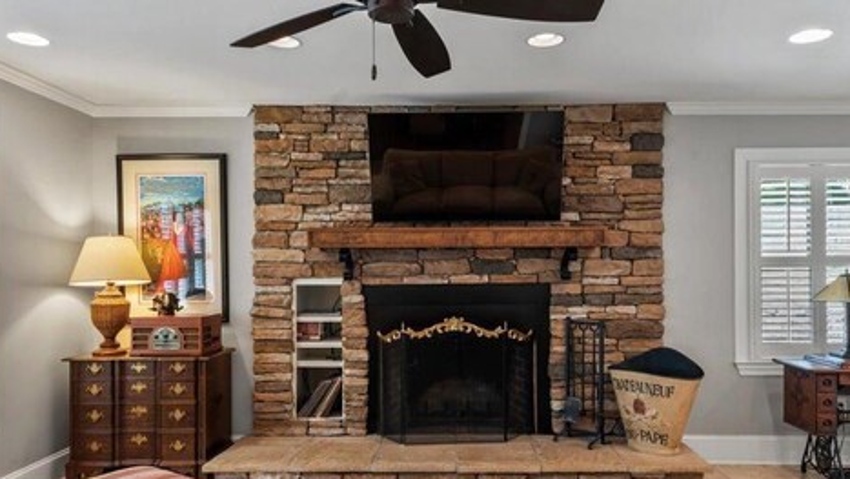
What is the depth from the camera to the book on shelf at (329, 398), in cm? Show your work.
Opposite edges: (341, 376), (315, 418)
True size across the view ≈ 34.5 cm
Size in the image = √((341 - 315)² + (418 - 376)²) = 49 px
Focal length ≈ 590 px
Depth = focal length × true size / size in the image = 590 × 34.5 / 49 = 415.4 cm
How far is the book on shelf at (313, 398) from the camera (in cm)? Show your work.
Opposite edges: (326, 379), (303, 417)
True size across the view ≈ 31.8 cm
Size in the image = √((326 - 303)² + (417 - 379)²) = 44 px
Depth = focal length × true size / size in the image = 590 × 31.8 / 44 = 426.4 cm
